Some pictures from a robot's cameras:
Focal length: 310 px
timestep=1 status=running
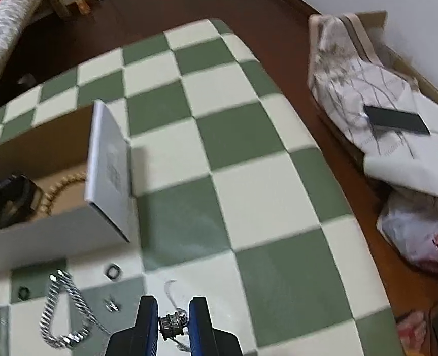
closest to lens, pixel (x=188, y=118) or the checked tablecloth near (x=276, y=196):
the checked tablecloth near (x=276, y=196)
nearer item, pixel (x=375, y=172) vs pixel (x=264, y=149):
pixel (x=264, y=149)
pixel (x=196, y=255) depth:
249 millimetres
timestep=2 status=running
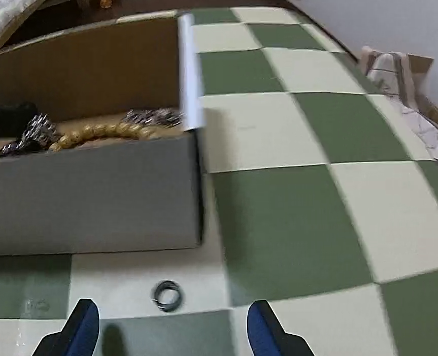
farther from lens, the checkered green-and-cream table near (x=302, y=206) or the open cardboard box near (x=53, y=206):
the checkered green-and-cream table
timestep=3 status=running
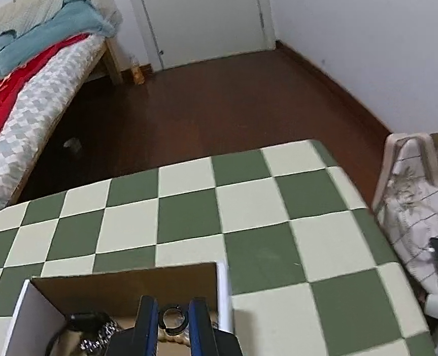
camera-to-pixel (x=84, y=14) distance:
1632 millimetres
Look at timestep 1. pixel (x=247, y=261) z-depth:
239 millimetres
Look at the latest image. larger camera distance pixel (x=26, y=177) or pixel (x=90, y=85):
pixel (x=90, y=85)
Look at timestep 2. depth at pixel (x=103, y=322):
122 millimetres
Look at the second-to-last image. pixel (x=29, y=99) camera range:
197 millimetres
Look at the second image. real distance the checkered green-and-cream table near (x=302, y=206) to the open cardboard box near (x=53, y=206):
125 millimetres
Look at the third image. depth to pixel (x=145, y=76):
2207 millimetres
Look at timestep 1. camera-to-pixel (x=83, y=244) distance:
252 millimetres
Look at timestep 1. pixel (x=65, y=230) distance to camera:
228 millimetres
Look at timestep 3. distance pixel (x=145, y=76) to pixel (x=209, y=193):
2035 millimetres
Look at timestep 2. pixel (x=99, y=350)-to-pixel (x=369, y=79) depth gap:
160 millimetres
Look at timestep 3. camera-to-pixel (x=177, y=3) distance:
1947 millimetres
